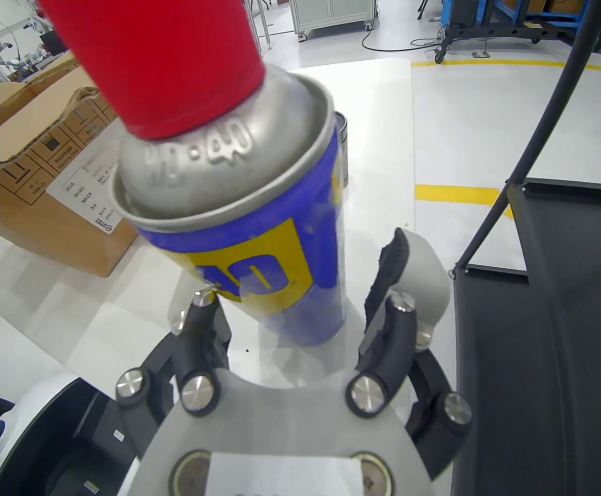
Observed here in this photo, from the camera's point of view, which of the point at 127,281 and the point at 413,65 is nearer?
the point at 127,281

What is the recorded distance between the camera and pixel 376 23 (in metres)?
2.572

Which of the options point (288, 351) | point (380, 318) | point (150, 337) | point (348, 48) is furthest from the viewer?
point (348, 48)

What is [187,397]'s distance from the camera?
0.055 meters

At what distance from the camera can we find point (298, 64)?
2.296m

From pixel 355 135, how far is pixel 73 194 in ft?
1.060

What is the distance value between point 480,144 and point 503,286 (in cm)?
80.5

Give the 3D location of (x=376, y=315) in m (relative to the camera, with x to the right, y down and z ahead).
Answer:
(0.032, 0.028, 0.084)

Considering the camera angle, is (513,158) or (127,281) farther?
(513,158)

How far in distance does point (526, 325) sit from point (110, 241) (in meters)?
0.966

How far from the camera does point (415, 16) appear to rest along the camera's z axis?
2490 mm

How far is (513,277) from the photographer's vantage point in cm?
66.5

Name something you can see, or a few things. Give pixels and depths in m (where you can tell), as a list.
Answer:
- red cap [159,61]
- spray can [244,224]: 0.058 m

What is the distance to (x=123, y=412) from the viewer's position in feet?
0.209

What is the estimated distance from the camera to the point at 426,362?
0.076 meters

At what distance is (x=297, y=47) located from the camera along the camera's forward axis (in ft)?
8.706

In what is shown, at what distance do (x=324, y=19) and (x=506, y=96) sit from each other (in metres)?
2.427

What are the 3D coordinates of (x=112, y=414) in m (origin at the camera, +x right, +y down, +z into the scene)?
(-0.434, 0.412, 0.504)
